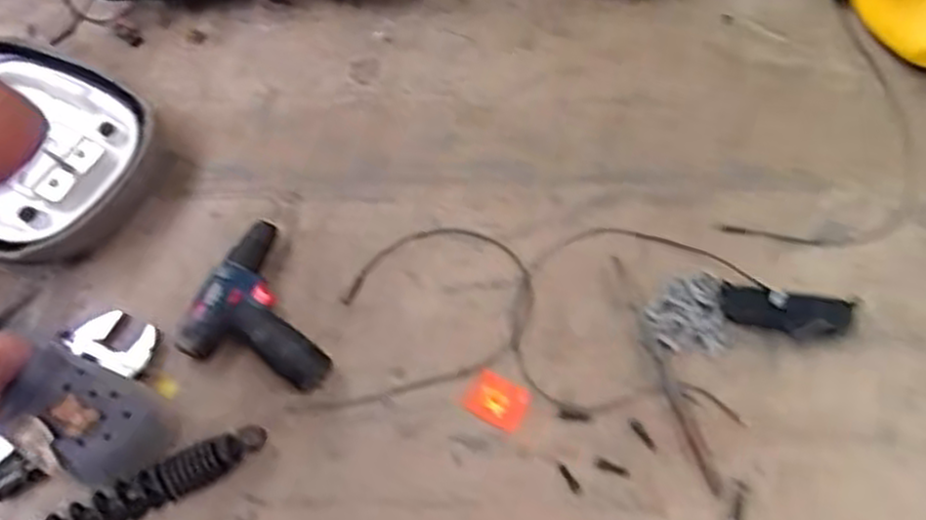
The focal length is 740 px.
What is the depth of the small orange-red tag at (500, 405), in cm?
86.7
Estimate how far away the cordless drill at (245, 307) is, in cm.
89.8
